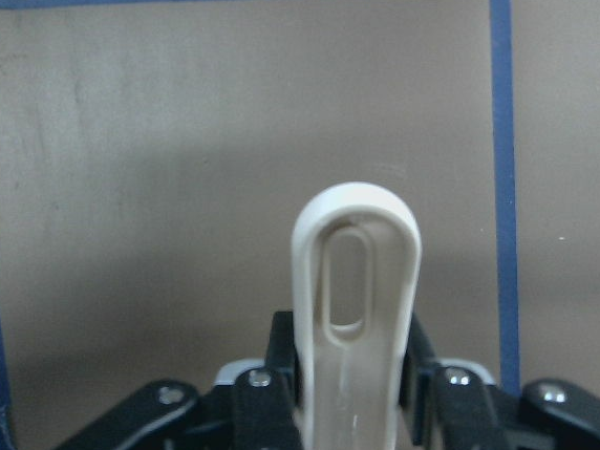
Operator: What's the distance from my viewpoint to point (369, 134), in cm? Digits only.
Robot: 21
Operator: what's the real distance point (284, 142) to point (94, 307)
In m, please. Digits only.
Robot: 0.11
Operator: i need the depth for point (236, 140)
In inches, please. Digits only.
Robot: 8
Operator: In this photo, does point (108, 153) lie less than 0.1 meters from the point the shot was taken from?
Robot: No.
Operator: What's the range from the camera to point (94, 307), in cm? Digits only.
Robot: 21
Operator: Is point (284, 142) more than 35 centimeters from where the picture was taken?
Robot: No.
